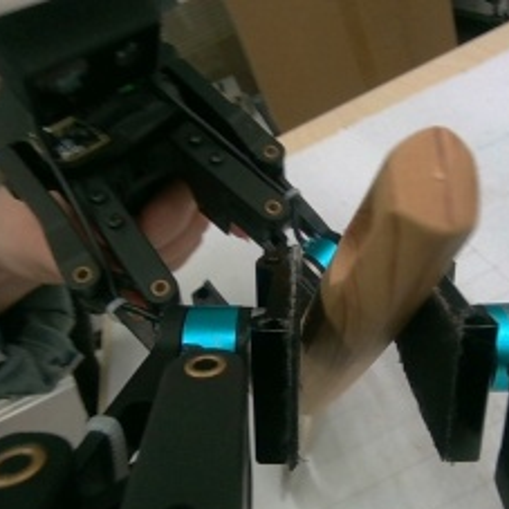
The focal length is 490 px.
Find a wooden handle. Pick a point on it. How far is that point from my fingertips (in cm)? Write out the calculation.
Where the fingertips would meet: pixel (339, 296), depth ~ 11.2 cm
Wooden handle: pixel (418, 214), depth ~ 6.9 cm
Forward = object depth - fingertip depth = 6.9 - 11.2 = -4.3 cm
Right of the fingertips ~ 0.8 cm
Down from the fingertips ~ -1.4 cm
Straight-line distance = sqrt(forward**2 + right**2 + down**2) = sqrt((-4.3)**2 + 0.8**2 + (-1.4)**2) = 4.6 cm
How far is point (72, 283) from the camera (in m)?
0.139
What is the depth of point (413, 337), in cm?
9.2
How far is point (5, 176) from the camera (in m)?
0.152
